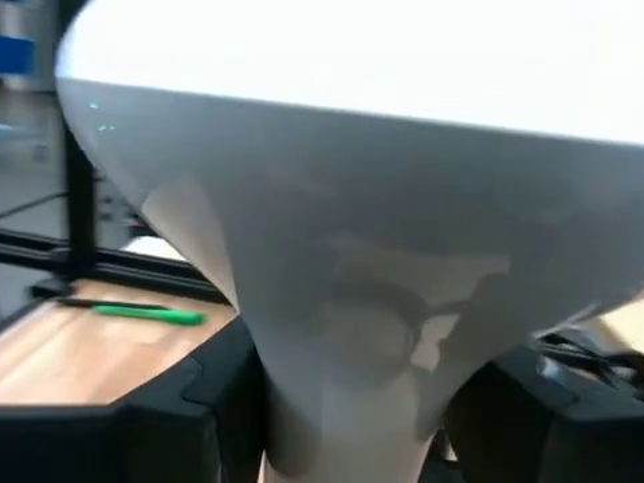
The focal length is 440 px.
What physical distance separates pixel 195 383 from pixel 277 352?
0.51 inches

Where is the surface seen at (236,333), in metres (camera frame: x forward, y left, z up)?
(0.083, 0.016, -0.018)

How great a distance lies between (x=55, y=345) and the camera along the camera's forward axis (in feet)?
1.451

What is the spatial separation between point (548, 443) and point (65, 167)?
60.4 centimetres

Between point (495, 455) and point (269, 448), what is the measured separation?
4.3 cm

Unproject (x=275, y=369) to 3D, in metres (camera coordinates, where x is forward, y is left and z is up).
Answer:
(0.071, 0.008, -0.021)

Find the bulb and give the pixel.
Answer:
(352, 334)

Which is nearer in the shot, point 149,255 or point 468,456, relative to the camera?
point 468,456

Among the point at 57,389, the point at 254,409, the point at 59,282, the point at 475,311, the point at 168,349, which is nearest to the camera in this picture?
the point at 475,311

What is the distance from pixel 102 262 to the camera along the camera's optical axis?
23.61 inches

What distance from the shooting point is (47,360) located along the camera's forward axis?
42.0cm

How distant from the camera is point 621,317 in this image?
0.719 m

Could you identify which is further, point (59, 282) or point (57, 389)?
point (59, 282)

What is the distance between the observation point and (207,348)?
0.248 ft

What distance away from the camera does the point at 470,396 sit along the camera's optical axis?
8.0cm

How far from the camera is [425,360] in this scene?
0.205 ft

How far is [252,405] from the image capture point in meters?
0.076
